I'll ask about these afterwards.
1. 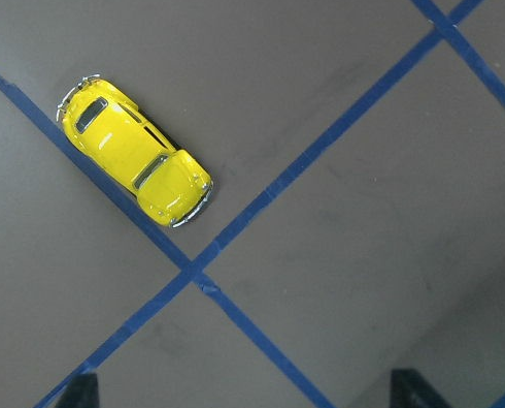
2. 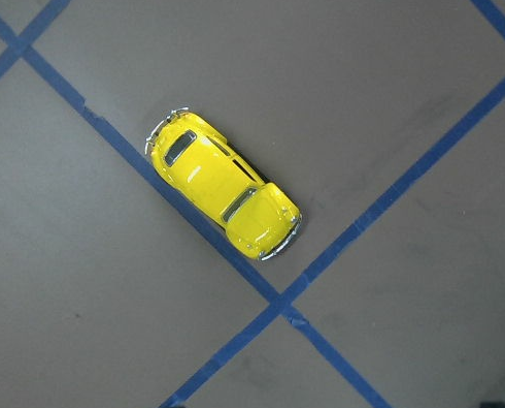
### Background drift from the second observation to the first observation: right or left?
left

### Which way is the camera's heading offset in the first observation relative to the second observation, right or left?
right

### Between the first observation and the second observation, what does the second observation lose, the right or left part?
right

